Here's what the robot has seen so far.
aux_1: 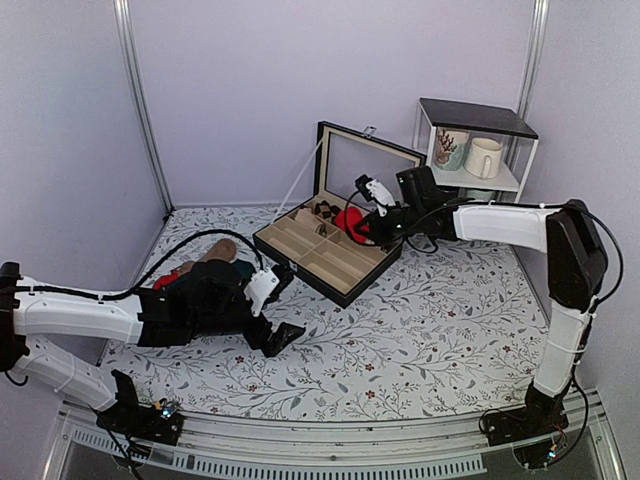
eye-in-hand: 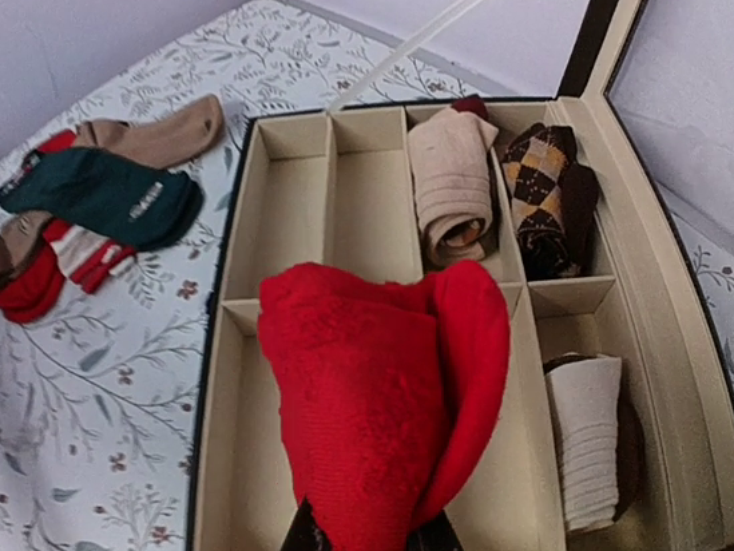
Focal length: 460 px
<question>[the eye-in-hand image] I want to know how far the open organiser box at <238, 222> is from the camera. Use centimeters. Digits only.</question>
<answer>29.1</answer>
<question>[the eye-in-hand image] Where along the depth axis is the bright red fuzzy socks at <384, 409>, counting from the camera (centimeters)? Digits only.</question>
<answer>7.3</answer>
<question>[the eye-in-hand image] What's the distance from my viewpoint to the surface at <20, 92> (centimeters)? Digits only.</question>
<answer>47.1</answer>
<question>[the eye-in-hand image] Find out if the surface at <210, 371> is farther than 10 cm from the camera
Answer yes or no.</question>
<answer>Yes.</answer>
